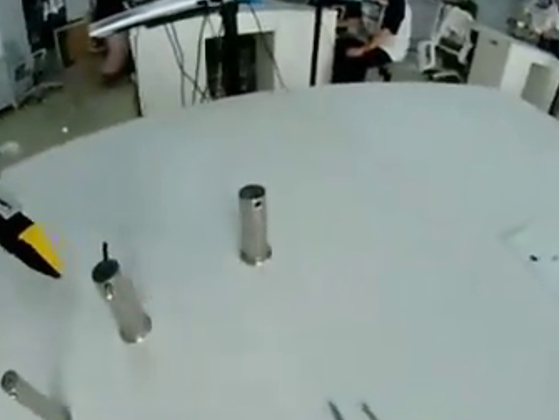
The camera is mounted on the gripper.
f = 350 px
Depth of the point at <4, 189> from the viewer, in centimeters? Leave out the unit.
40.9
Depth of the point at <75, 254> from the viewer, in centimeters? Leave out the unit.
29.5
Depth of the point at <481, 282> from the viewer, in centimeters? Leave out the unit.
26.7
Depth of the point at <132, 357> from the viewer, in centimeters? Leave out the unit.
21.3
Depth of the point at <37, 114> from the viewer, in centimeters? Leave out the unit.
276.2
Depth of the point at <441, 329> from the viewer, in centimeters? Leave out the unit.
23.1
